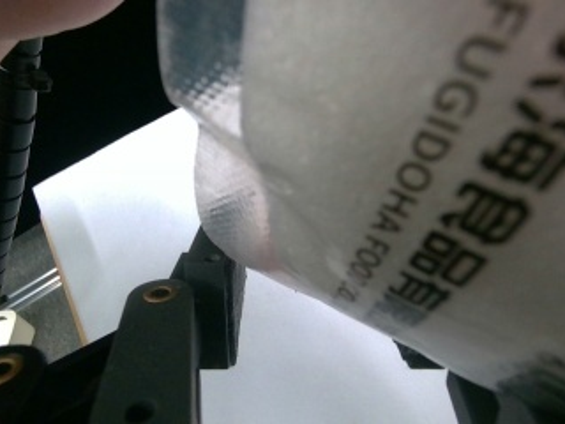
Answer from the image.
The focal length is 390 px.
### Estimate how far from the lens point <156, 154> is. Round it.
About 37 cm.

### Measure how far point <156, 154> and point <152, 204> are from each other. Round it.
7 cm or so.

### Not the pixel distance, the real one: how far is point <218, 274> from point <348, 133>? Round it.
I get 5 cm.

### Distance of point <152, 204> from the lens? Round it.
33 cm, roughly.

### Can you tell me whether point <218, 274> or point <315, 334> is closer to the camera?
That's point <218, 274>.

### Let me know the depth of point <348, 133>. Round it.
Looks like 5 cm.

### what is distance of point <308, 98> to the camera
Round it.
Around 5 cm.

### How far do you reckon point <193, 230> is from point <308, 98>? Round it.
I'd say 26 cm.

